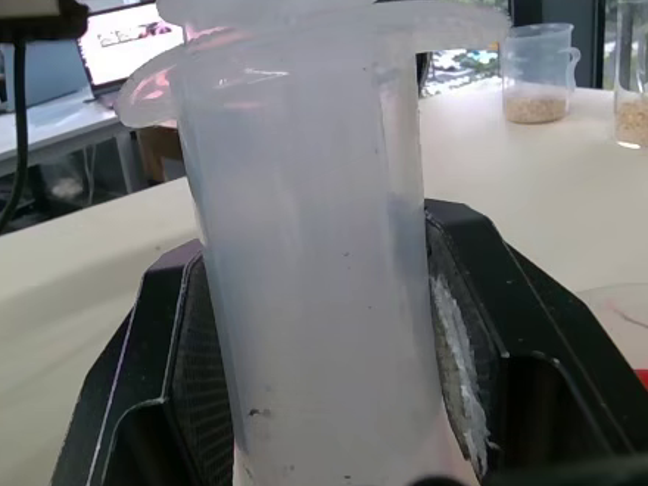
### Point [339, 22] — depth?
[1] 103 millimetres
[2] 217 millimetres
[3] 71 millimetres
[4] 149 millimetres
[3]

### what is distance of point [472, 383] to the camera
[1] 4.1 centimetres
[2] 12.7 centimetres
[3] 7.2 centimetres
[3]

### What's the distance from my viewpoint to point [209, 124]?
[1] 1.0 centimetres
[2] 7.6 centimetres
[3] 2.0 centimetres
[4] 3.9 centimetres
[2]

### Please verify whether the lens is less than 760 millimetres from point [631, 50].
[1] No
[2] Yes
[2]

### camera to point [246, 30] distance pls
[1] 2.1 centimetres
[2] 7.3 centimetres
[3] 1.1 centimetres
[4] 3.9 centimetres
[2]

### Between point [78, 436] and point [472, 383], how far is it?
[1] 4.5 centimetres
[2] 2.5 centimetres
[1]

